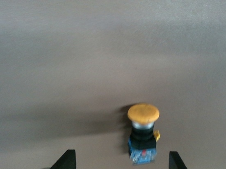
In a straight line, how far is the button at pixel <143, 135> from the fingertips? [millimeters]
Looks like 47 mm.
